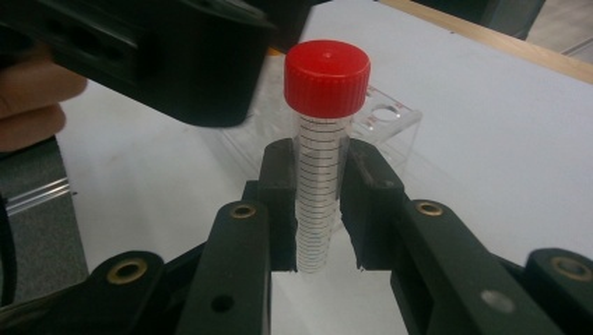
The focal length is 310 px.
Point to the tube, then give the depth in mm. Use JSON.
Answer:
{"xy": [320, 189], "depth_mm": 85}

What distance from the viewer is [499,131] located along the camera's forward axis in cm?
28.3

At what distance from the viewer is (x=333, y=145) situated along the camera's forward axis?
0.244 feet

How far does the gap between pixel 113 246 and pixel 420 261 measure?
21.7 cm

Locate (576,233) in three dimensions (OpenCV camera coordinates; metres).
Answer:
(0.194, 0.046, 0.209)

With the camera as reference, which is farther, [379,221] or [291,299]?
[291,299]

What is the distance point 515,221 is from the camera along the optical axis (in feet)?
0.712

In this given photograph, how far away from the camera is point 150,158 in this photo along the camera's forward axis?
27.0 cm

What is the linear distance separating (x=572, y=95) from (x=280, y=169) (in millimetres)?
389

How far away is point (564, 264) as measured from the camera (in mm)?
60

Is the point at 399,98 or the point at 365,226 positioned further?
the point at 399,98

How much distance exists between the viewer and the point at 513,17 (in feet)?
4.819

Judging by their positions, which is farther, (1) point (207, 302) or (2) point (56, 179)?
(2) point (56, 179)

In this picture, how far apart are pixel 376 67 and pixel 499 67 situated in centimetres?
14.6

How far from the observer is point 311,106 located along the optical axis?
65 mm

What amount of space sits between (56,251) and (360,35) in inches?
42.47

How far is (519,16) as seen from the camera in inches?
58.94

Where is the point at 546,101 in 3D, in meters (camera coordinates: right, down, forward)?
(0.260, -0.069, 0.313)
